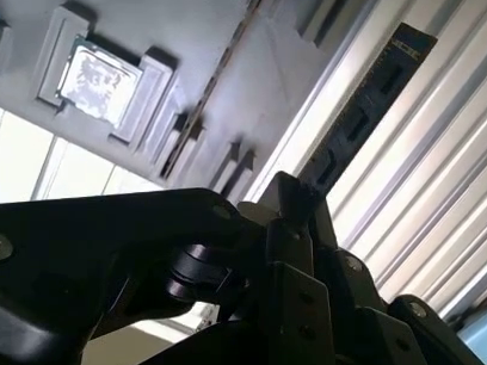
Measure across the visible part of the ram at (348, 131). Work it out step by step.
Actual span ≈ 5.1 cm
Edge pixels: (311, 186), (419, 31)
Span in pixels = √((419 − 311)² + (186 − 31)²) = 189 px
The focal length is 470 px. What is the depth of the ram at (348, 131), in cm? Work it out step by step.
Distance from the camera = focal length × actual span ÷ span in pixels = 470 × 5.1 ÷ 189 = 12.7 cm
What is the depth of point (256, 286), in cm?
10.1
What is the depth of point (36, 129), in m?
0.285
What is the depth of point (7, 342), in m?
0.066
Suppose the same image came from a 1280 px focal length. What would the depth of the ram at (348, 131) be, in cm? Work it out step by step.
Distance from the camera = focal length × actual span ÷ span in pixels = 1280 × 5.1 ÷ 189 = 34.5 cm
